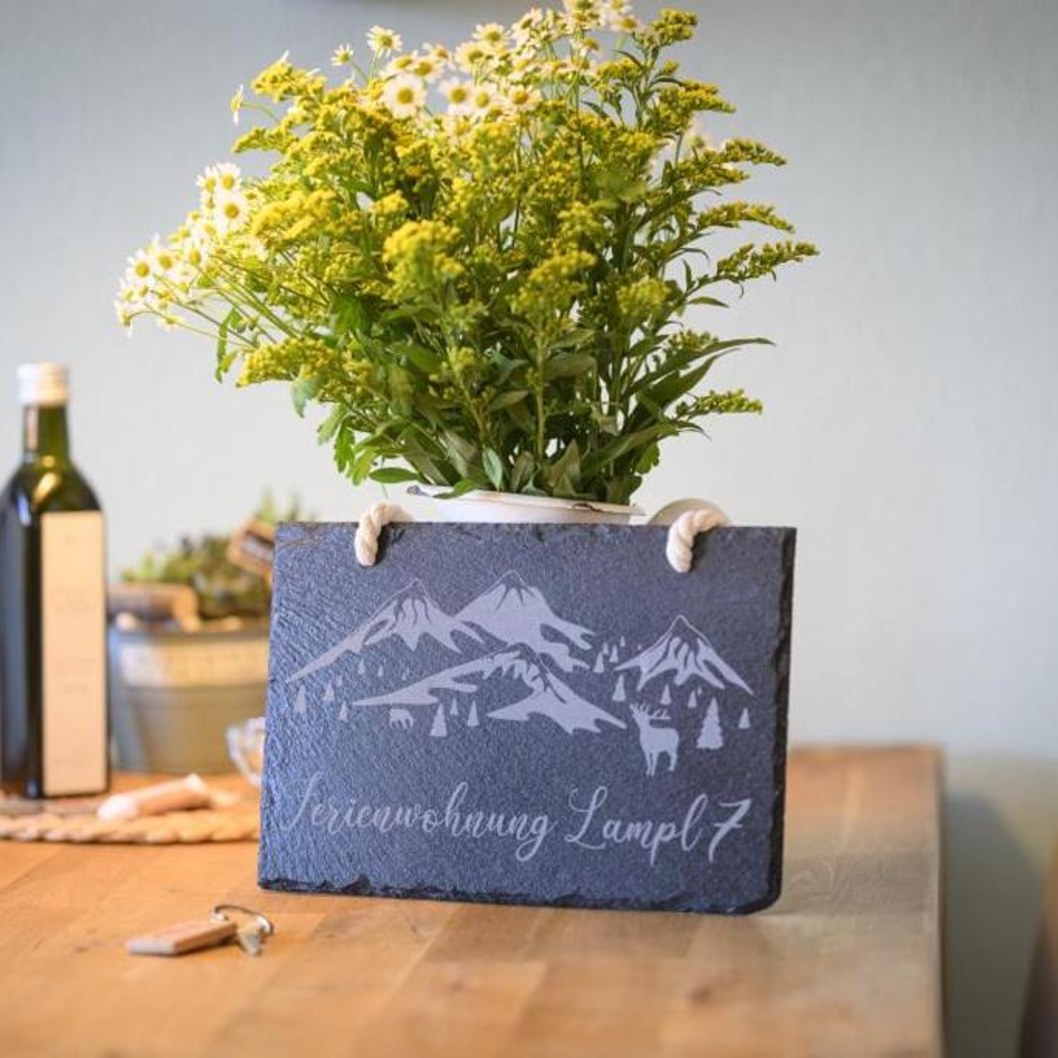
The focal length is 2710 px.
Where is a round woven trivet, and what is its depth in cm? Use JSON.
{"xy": [93, 824], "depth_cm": 180.5}
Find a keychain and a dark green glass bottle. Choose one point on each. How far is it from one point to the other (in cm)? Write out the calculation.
Keychain: pixel (206, 933), depth ≈ 148.6 cm
Dark green glass bottle: pixel (48, 608), depth ≈ 189.0 cm
Offset across the image ≈ 23.5 cm
Depth offset = 189.0 - 148.6 = 40.4 cm
Straight-line distance = √(offset across the image² + depth offset²) = √(23.5² + 40.4²) = 46.7 cm
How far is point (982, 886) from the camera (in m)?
2.159
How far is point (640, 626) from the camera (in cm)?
152.7
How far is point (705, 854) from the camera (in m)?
1.519
